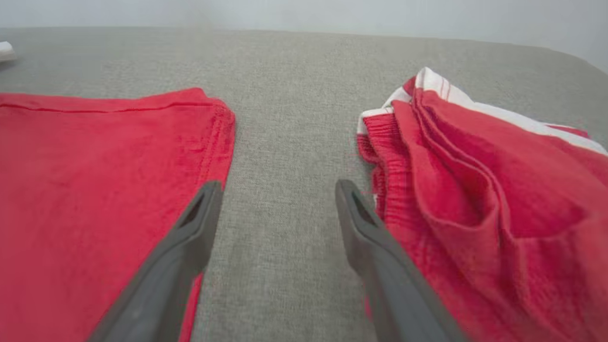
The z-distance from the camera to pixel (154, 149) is 17cm.
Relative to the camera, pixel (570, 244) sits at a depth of 8cm.
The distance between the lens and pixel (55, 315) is 11cm.
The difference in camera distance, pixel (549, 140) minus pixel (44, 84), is -6cm.
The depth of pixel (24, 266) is 12cm.
